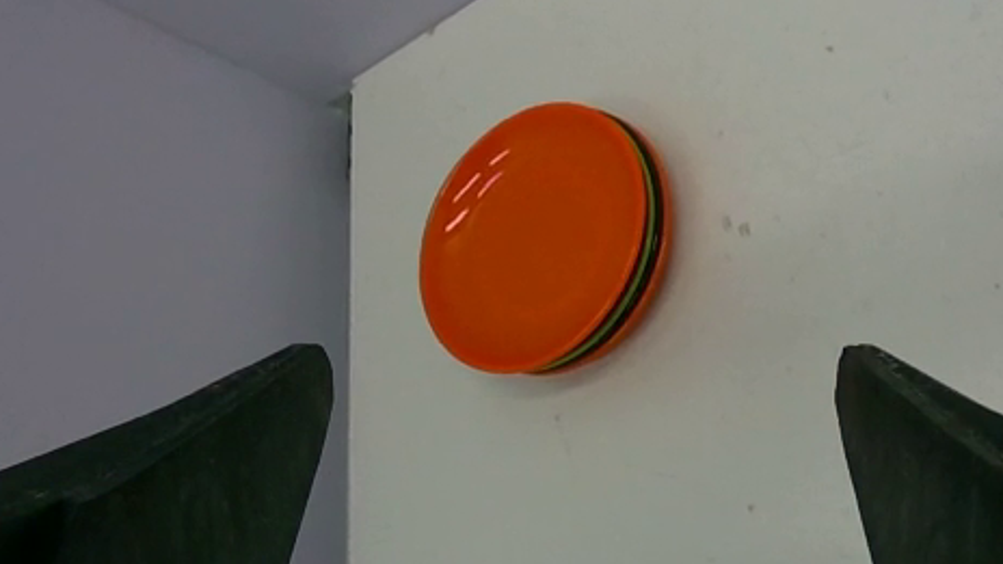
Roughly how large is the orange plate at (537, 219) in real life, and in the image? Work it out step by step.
True size ≈ 15.0 cm
Edges: (437, 334), (629, 141)
Size in the image = sqrt((629 - 437)^2 + (334 - 141)^2) = 272 px
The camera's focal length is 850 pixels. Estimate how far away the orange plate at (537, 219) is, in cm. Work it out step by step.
Depth = focal length * true size / size in the image = 850 * 15.0 / 272 = 46.9 cm
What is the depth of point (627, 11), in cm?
50.1
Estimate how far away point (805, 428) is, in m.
0.373
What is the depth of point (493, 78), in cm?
56.1
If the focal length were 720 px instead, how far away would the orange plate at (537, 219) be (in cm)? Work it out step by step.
Depth = focal length * true size / size in the image = 720 * 15.0 / 272 = 39.7 cm
